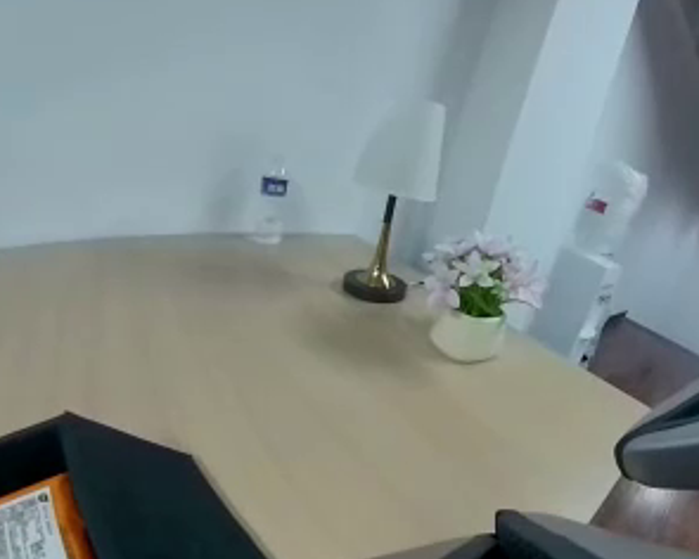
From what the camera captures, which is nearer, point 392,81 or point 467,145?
point 392,81

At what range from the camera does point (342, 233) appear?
1.164 meters

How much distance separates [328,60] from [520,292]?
0.811m

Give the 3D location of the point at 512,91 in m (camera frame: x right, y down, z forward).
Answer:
(0.472, -0.631, 1.034)

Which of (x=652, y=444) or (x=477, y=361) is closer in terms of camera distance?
(x=652, y=444)

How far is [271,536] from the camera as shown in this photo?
0.249 m

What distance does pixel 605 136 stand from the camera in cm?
174.0

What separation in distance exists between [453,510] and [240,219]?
887 mm

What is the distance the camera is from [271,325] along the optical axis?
56.7 cm

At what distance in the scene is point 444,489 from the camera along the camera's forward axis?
11.71 inches

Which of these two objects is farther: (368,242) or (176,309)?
(368,242)

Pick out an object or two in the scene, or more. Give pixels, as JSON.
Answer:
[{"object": "container", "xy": [150, 527]}]

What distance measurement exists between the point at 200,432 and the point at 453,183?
1.134 metres

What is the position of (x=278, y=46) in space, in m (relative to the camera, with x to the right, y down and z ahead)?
(-0.204, -0.563, 0.871)

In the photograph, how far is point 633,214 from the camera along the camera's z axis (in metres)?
1.330

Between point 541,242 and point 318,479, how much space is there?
1366 mm

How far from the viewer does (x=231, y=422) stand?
0.367 metres

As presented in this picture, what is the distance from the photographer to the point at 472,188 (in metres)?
1.177
